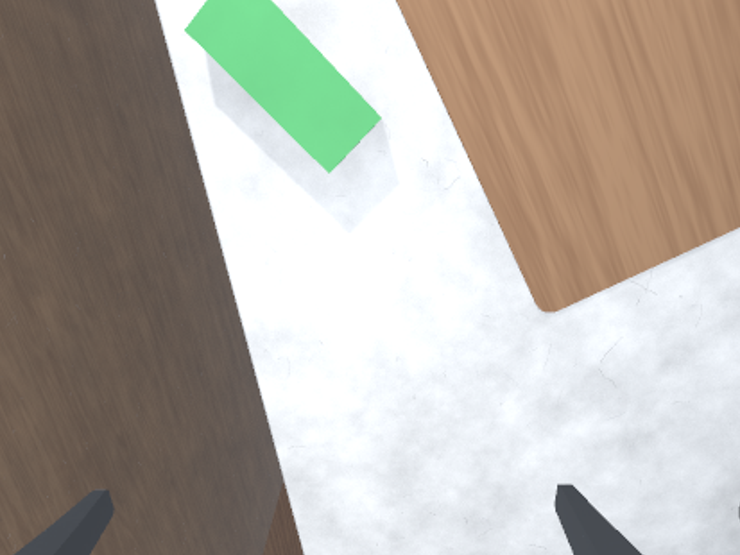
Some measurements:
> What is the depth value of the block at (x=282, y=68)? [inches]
Approximately 12.1 inches.
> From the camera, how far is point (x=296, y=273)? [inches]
Approximately 15.1 inches.
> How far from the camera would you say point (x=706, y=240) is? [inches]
Approximately 14.3 inches.
